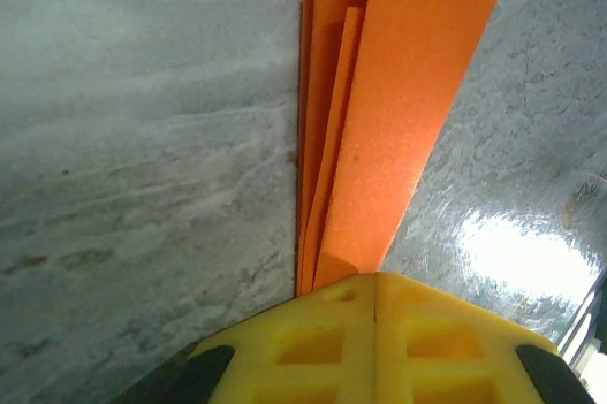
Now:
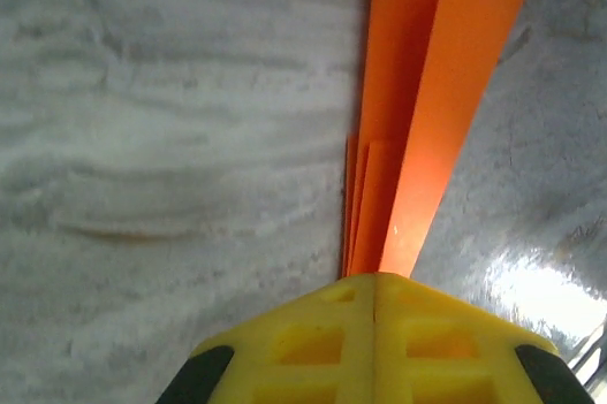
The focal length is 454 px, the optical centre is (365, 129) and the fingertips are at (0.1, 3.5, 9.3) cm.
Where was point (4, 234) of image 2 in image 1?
out of view
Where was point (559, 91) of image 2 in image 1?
[579, 5]
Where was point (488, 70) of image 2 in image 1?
out of view
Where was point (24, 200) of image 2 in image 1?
out of view
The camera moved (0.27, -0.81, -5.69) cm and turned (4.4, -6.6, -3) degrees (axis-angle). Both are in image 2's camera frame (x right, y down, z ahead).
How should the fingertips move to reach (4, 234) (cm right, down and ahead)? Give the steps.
Match in image 1: out of view, so can't triangulate
Depth by eye: about 8.0 cm
Right of the camera = (x - centre x) * depth / focal length = (4 - 365) * 8.0 / 454 = -6.4 cm
Down from the camera = (y - centre y) * depth / focal length = (234 - 129) * 8.0 / 454 = 1.9 cm
Offset = (right, down, depth) - fingertips = (-6.4, 1.9, 8.0) - (0.1, 3.5, 9.3) = (-6.5, -1.6, -1.3) cm
Is that point where the fingertips would close? no
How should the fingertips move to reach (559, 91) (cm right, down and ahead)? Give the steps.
Match in image 1: (579, 5)
Lens distortion: small
Corrected for the turn = (579, 5) rotated by (-4.4, 6.6, 3) degrees = (648, 48)
Disparity in x = 648 - 559 = 89 px
Pixels from centre = 648 - 365 = 283 px
Depth = (focal length * move right - pixels from centre * move ahead) / disparity = (454 * 0.27 - 283 * (-5.69)) / 89 = (122.58 - (-1610.27)) / 89 = 1732.85 / 89 = 19.5 cm
Right of the camera = (x - centre x) * depth / focal length = (559 - 365) * 19.5 / 454 = 8.3 cm
Down from the camera = (y - centre y) * depth / focal length = (91 - 129) * 19.5 / 454 = -1.6 cm
Offset = (right, down, depth) - fingertips = (8.3, -1.6, 19.5) - (0.1, 3.5, 9.3) = (8.2, -5.1, 10.2) cm
Is that point where the fingertips would close? no
